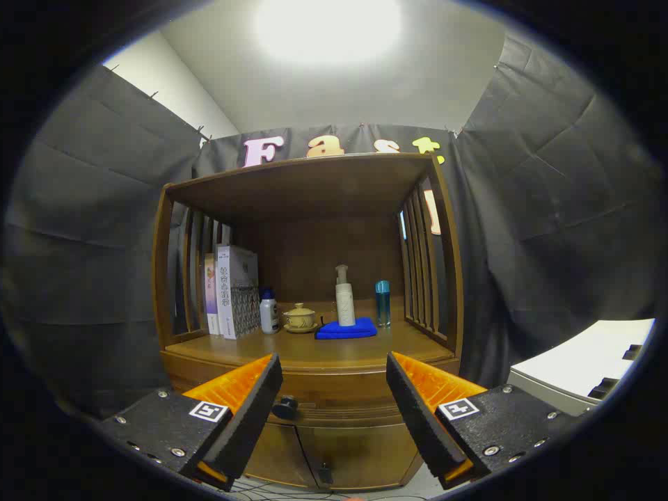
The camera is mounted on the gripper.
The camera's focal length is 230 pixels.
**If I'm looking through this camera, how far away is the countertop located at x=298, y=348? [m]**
0.407 m from the camera.

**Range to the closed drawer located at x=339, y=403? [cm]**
Maybe 28.0 cm.

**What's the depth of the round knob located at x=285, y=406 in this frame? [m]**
I'd say 0.264 m.

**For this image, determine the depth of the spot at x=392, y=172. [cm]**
About 43.0 cm.

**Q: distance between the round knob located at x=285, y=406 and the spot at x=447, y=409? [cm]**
Somewhere around 31.1 cm.

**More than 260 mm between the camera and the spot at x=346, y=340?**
Yes.

